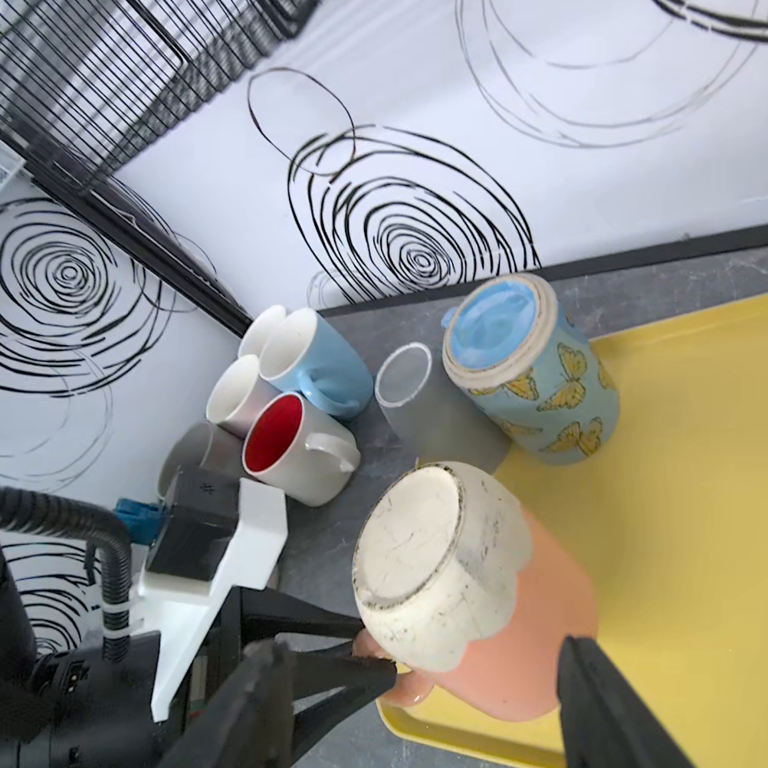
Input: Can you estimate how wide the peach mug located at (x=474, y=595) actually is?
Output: It measures about 12 centimeters.
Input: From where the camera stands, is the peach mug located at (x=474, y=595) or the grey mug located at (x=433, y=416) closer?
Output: Going with the peach mug.
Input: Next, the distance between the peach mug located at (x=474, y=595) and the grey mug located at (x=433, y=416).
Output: It's about 17 centimeters.
